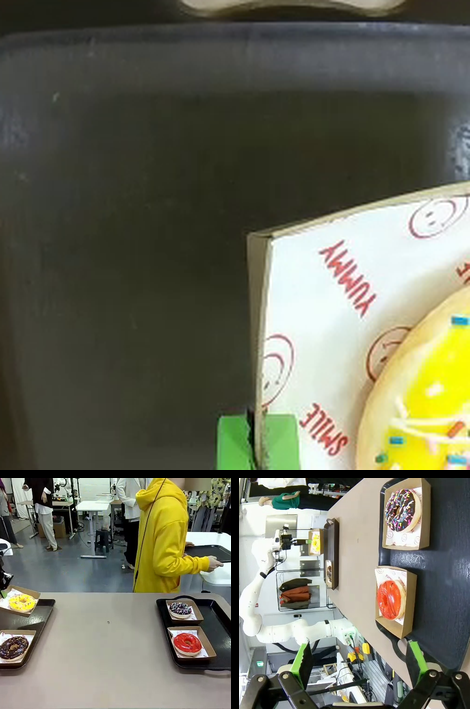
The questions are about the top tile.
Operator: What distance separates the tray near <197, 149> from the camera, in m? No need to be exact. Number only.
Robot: 0.25
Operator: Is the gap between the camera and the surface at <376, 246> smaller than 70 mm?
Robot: nope
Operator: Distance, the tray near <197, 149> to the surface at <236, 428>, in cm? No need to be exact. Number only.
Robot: 14
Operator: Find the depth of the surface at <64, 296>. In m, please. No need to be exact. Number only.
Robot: 0.27
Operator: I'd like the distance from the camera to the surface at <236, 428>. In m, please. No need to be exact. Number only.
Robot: 0.14
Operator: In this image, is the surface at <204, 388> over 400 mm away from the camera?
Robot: nope
